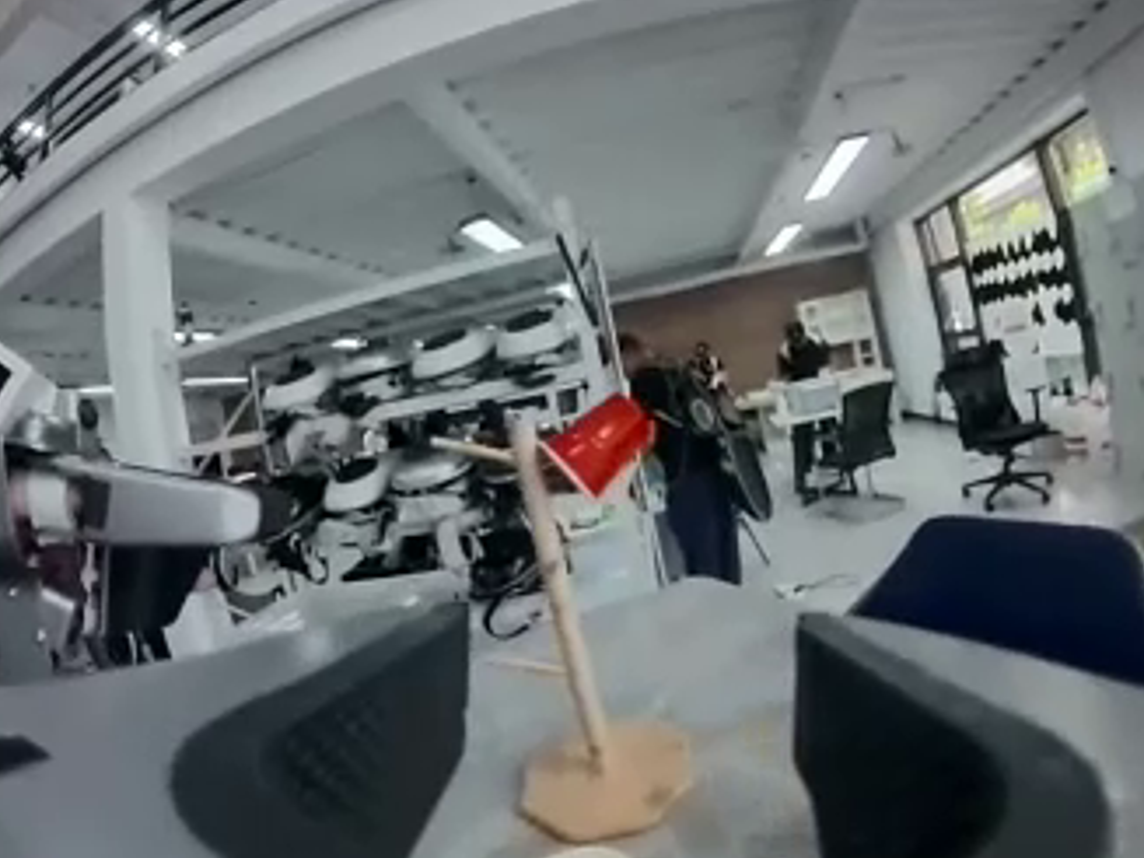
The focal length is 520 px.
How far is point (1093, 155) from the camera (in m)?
2.961
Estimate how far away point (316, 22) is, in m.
1.654
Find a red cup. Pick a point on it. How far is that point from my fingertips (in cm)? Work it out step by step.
Where the fingertips would meet: pixel (599, 601), depth ≈ 10.7 cm
Red cup: pixel (589, 446), depth ≈ 40.4 cm
Forward = object depth − fingertip depth = 40.4 − 10.7 = 29.7 cm
Right of the fingertips ≈ -2.6 cm
Down from the fingertips ≈ 1.9 cm
Distance = √(forward² + right² + down²) = √(29.7² + (-2.6)² + 1.9²) = 29.9 cm
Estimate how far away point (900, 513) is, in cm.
343.6
